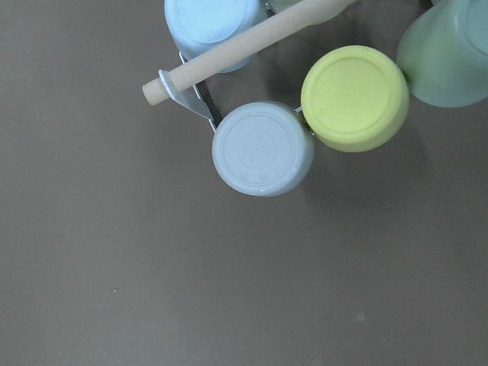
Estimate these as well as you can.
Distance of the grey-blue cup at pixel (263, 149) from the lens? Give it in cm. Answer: 25.5
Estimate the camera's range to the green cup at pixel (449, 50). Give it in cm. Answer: 24.1
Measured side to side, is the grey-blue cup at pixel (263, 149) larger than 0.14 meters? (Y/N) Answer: N
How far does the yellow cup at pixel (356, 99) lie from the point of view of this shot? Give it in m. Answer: 0.243
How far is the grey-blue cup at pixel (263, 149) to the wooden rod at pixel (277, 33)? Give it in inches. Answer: 2.6
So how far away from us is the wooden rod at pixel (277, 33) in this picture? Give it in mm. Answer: 235
